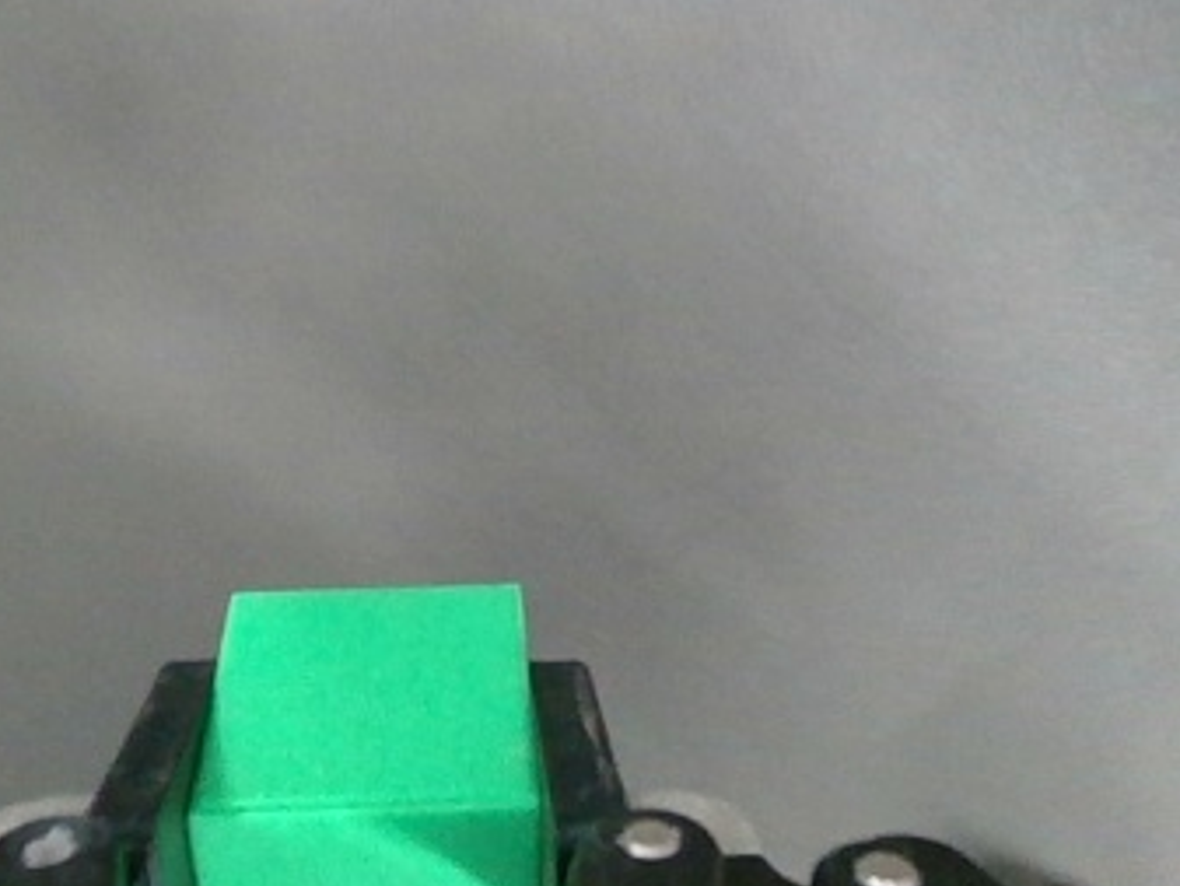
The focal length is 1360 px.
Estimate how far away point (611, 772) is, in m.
0.13
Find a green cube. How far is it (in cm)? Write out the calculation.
Pixel: (365, 803)
Endpoints: (190, 822), (544, 811)
Apparent span = sqrt((544 - 190)**2 + (822 - 811)**2) = 354 px
Real span ~ 3.4 cm
Distance from the camera = focal length * real span / apparent span = 1360 * 3.4 / 354 = 13.1 cm
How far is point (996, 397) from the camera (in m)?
0.26
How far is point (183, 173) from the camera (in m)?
0.25
